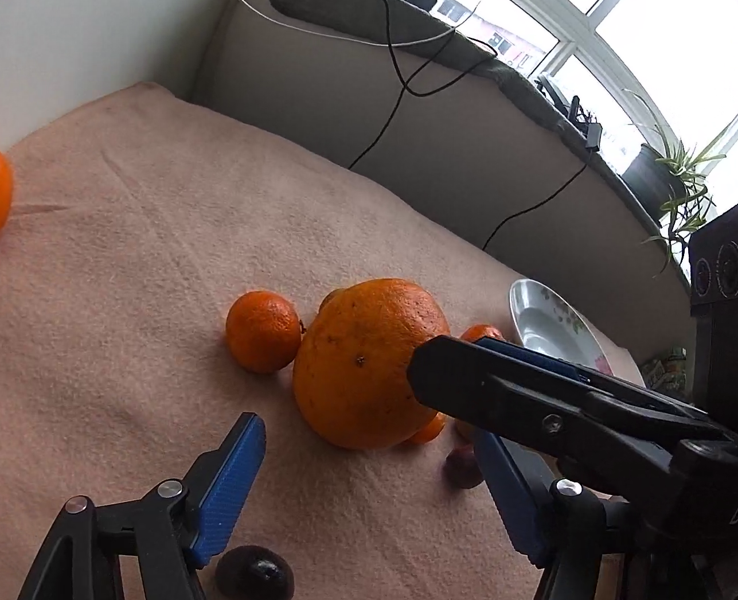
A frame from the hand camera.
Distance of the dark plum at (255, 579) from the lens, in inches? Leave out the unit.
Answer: 3.2
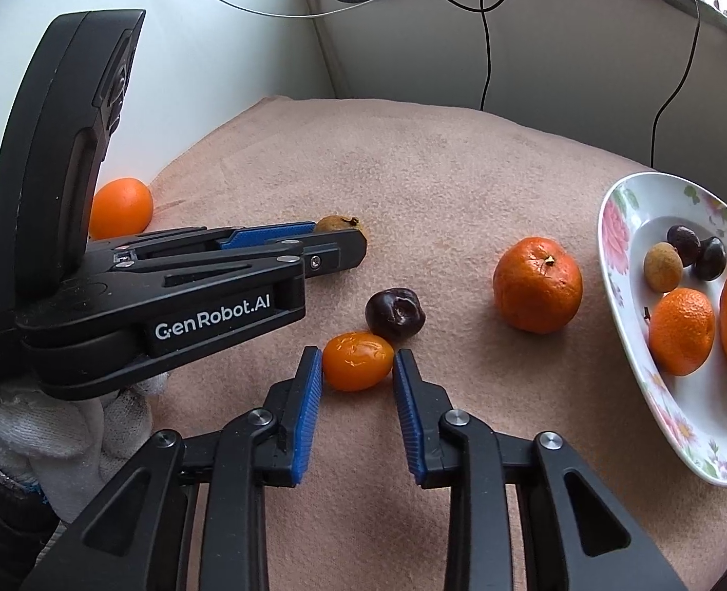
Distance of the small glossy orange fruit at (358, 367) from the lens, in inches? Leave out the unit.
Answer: 4.6
